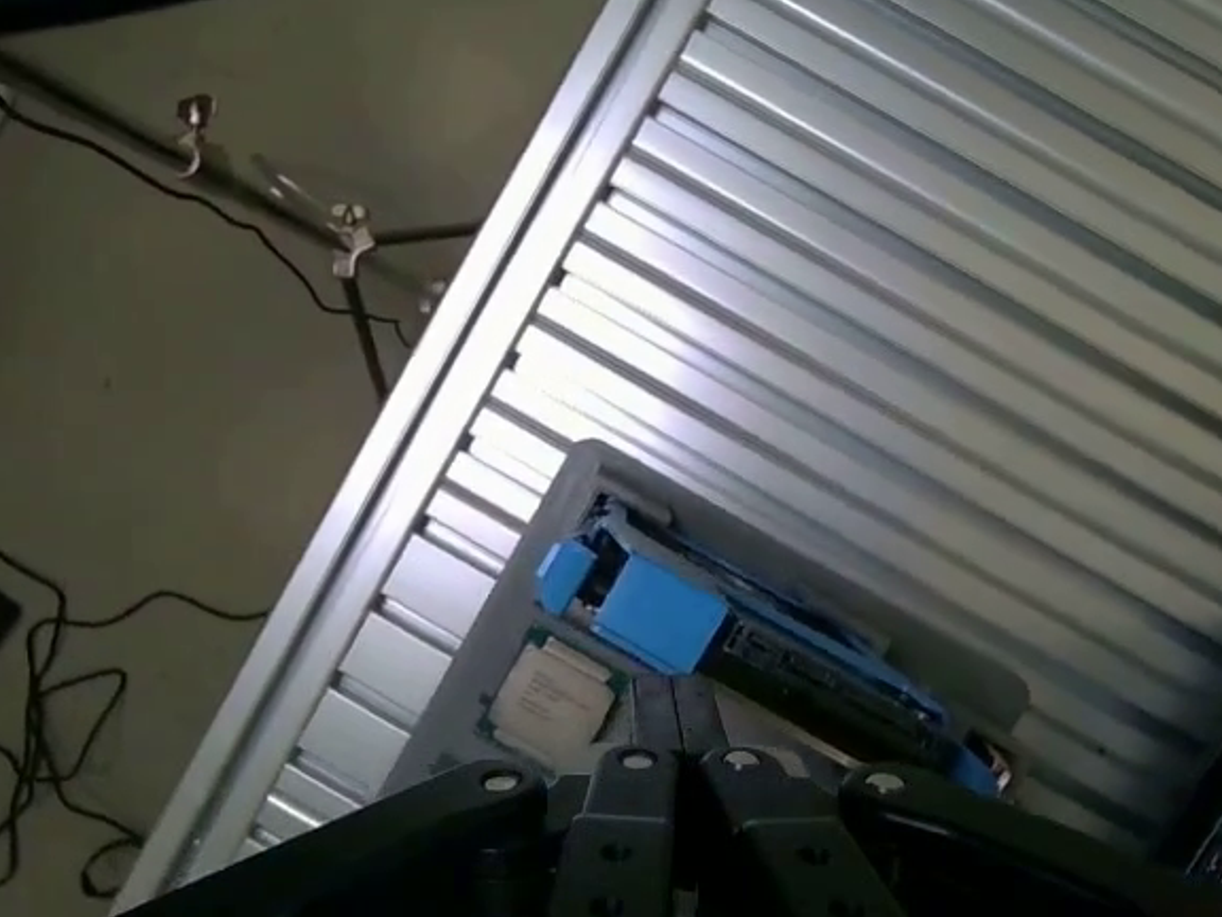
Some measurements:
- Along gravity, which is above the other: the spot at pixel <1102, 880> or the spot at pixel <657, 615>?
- Of the spot at pixel <1102, 880> and the spot at pixel <657, 615>, the spot at pixel <1102, 880> is higher.
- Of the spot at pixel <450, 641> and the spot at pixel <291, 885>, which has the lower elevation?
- The one that's lower is the spot at pixel <450, 641>.
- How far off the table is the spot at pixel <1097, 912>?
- Relative to the table, the height of the spot at pixel <1097, 912> is 0.268 m.
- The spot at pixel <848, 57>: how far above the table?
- The spot at pixel <848, 57> is 0.000 m above the table.
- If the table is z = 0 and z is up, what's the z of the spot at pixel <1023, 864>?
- Relative to the table, the height of the spot at pixel <1023, 864> is 0.263 m.
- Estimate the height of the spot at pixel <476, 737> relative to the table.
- Measured up from the table, the spot at pixel <476, 737> is at 0.016 m.
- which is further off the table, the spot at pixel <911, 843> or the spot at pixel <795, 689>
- The one that's higher is the spot at pixel <911, 843>.
